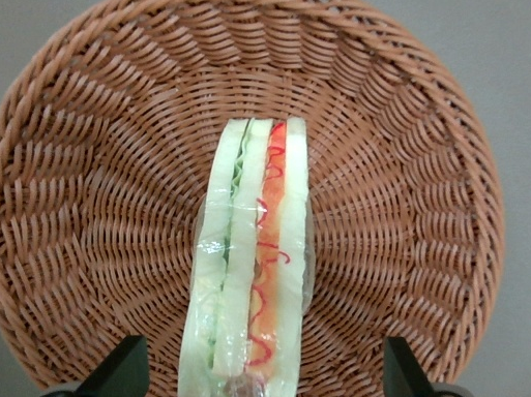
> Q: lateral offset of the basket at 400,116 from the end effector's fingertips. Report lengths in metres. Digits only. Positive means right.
+0.071
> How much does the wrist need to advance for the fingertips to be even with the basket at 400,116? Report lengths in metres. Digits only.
0.083
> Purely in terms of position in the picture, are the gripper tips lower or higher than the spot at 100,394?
higher
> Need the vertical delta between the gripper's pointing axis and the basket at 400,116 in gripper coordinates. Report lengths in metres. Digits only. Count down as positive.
-0.096
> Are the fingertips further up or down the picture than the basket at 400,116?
down
